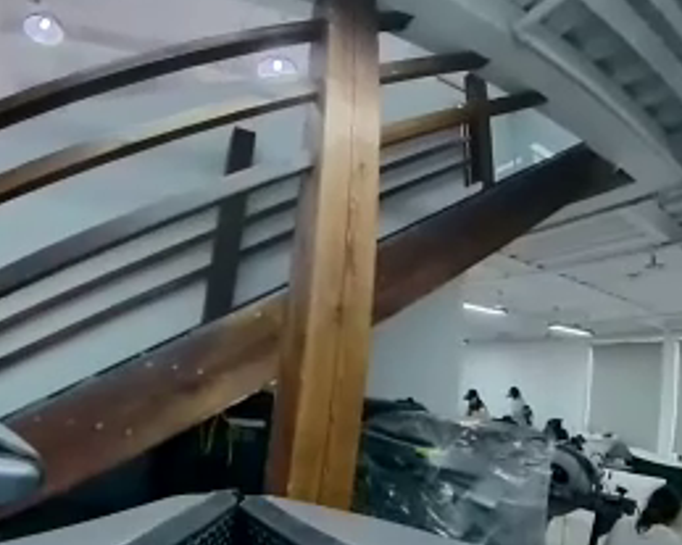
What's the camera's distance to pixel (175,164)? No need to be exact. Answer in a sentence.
The estimated depth of pixel (175,164) from the camera is 217 cm.

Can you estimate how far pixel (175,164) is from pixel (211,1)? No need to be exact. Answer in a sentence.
The actual distance between pixel (211,1) and pixel (175,164) is close to 95 cm.

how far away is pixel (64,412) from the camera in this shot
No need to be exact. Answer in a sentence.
Pixel (64,412) appears at a camera distance of 67 cm.

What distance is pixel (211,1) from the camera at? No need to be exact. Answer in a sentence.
Looking through the camera, pixel (211,1) is about 187 cm away.

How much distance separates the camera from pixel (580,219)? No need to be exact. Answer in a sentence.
The distance between the lens and pixel (580,219) is 274 cm.

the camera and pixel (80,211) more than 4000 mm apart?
no

